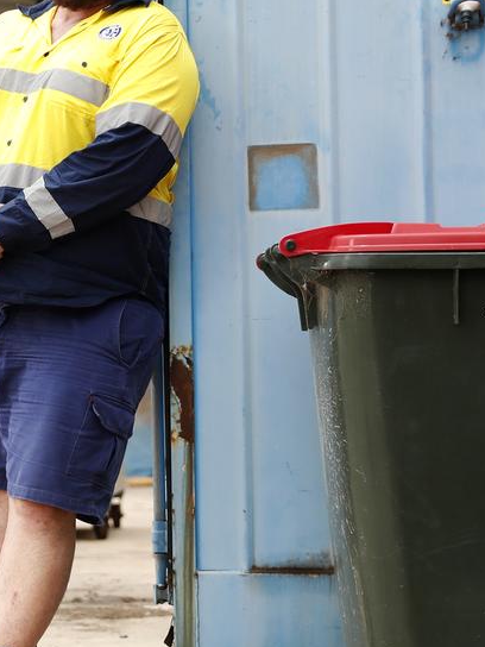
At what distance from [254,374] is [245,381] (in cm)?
3

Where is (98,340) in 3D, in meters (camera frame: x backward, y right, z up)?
(-3.22, -0.32, -0.04)

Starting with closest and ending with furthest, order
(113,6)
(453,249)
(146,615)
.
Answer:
(453,249), (113,6), (146,615)

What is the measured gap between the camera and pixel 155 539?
3.57 metres

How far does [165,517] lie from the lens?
357 centimetres

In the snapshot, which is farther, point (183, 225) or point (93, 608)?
point (93, 608)

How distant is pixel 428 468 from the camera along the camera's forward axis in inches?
111

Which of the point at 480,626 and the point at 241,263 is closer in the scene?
the point at 480,626

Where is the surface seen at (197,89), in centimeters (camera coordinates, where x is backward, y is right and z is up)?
(-335, -10, 53)

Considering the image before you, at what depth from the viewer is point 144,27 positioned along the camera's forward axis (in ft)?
10.8

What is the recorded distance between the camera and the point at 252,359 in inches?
136

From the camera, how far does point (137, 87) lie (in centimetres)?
322

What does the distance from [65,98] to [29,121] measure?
101 mm

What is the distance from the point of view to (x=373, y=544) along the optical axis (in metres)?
2.86

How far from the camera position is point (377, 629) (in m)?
2.86

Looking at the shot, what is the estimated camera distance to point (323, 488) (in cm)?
334

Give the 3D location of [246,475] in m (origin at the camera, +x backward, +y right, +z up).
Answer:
(-3.45, 0.01, -0.36)

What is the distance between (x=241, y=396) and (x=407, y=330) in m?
0.71

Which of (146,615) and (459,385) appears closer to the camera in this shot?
(459,385)

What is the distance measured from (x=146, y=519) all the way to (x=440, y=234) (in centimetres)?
1142

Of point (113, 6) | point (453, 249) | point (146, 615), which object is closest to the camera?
point (453, 249)

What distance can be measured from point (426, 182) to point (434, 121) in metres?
0.15

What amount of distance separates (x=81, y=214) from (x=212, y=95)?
0.56m
